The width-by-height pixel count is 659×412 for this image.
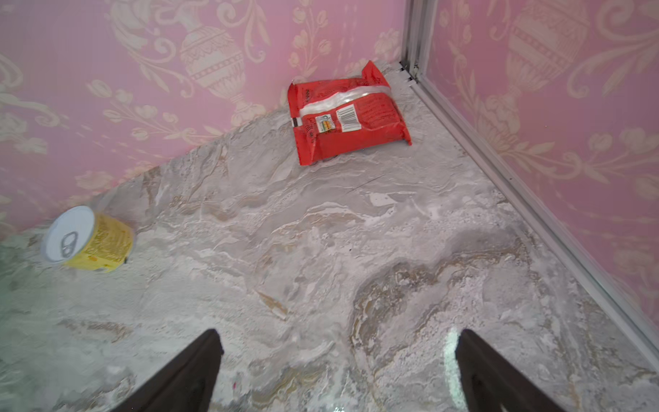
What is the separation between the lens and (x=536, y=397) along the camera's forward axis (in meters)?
0.059

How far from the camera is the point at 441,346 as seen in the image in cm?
25.2

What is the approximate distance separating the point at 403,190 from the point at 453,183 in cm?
6.6

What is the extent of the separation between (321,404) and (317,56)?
449mm

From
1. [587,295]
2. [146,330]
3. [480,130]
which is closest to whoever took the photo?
[587,295]

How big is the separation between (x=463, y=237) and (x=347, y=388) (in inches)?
8.14

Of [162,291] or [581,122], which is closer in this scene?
[581,122]

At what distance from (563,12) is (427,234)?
0.241 m

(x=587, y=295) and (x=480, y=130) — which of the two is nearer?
(x=587, y=295)

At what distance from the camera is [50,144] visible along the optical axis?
14.06 inches

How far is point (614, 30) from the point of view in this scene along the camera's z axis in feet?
0.646

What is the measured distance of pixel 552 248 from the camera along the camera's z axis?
0.271 metres

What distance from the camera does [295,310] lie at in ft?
0.972

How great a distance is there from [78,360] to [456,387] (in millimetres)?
455

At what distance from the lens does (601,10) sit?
0.200m

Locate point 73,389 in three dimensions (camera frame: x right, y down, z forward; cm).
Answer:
(-31.3, 21.0, 30.7)

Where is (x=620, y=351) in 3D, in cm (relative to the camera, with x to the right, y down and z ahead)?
(27.6, 12.8, 22.3)

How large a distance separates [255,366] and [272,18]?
41.7 centimetres

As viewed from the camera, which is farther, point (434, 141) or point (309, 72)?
point (309, 72)

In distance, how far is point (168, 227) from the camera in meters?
0.384

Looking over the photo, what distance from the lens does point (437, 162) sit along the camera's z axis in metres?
0.342

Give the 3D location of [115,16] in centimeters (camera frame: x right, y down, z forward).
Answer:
(-24.1, -20.0, 28.1)

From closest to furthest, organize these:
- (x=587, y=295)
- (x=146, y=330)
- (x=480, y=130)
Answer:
(x=587, y=295) < (x=146, y=330) < (x=480, y=130)
